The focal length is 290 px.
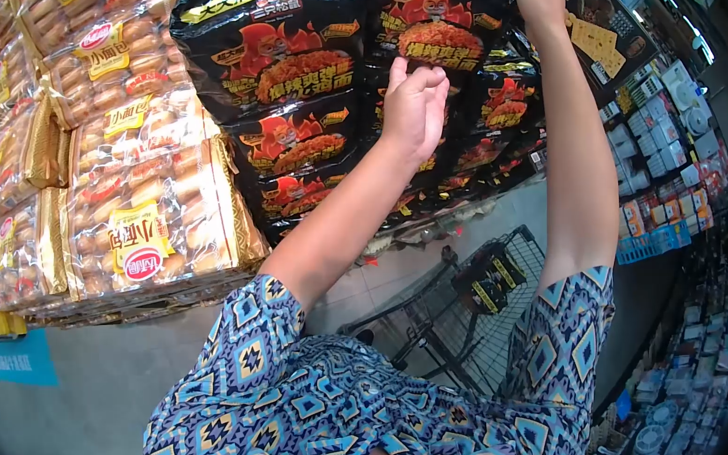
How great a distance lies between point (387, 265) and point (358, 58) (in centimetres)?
140.9

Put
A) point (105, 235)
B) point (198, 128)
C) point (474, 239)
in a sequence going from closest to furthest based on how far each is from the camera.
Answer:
point (105, 235)
point (198, 128)
point (474, 239)

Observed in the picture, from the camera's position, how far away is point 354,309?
4.842 feet

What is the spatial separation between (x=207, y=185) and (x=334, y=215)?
184 millimetres

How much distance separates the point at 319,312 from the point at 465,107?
1.227m

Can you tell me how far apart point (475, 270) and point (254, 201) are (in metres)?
0.890

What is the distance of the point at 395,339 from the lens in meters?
1.564

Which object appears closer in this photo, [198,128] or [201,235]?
[201,235]

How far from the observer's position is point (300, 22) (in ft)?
0.714

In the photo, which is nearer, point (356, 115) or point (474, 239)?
point (356, 115)

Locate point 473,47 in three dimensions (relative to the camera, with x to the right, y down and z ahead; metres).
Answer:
(0.152, -0.238, 0.311)

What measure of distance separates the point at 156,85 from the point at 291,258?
1.294 ft

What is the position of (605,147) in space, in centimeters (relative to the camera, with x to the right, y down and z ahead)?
(25.8, -7.8, 21.5)

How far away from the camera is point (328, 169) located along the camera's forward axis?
462 millimetres

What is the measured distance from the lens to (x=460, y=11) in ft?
0.856

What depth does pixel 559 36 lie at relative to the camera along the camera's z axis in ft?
0.680

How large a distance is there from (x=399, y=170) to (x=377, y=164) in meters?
0.026

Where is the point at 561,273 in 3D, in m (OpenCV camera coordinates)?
(0.204, 0.051, 0.244)

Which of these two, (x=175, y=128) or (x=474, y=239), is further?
(x=474, y=239)

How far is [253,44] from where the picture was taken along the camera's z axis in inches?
8.71

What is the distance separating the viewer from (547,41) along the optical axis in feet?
0.718

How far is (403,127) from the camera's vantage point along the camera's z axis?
285 mm

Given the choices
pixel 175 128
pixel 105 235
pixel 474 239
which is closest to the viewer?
pixel 105 235
